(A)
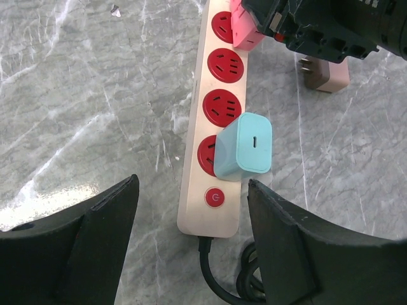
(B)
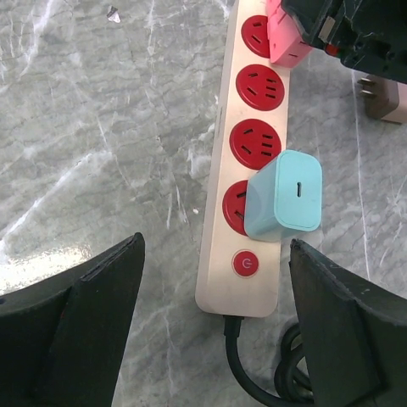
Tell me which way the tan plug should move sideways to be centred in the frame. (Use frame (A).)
left

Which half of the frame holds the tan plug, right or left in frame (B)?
right

